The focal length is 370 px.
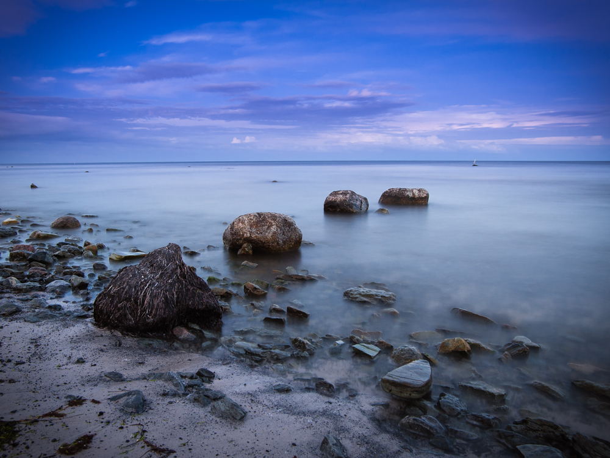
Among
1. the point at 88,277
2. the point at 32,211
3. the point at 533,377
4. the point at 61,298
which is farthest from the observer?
the point at 32,211

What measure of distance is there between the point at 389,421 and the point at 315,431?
0.62 meters

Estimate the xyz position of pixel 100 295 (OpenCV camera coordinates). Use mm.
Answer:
(-2468, 805, 4426)

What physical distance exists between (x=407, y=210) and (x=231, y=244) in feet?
29.3

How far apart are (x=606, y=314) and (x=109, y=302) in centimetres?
648

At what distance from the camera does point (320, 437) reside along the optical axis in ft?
8.51

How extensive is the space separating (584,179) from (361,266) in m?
42.5

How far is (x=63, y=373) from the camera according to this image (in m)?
3.21

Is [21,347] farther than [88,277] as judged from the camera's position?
No

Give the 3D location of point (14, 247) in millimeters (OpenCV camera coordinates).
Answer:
(-5995, 371, 7570)

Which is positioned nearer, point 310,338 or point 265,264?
point 310,338

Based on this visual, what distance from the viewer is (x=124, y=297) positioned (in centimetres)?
422

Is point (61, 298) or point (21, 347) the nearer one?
point (21, 347)

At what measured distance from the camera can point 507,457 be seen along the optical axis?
2.59 meters

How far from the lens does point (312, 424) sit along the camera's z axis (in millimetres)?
2732

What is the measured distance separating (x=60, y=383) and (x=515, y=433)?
3647 mm

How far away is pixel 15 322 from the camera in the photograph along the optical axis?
4203 millimetres

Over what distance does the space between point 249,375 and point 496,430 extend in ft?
6.85

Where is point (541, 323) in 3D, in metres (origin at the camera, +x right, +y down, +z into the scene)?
(3.07, 1.22, 4.76)

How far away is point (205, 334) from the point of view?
4242 millimetres

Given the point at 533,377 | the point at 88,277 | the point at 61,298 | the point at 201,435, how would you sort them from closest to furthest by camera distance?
the point at 201,435, the point at 533,377, the point at 61,298, the point at 88,277

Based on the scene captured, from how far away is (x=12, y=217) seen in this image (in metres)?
13.0

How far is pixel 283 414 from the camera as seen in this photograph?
2.83m
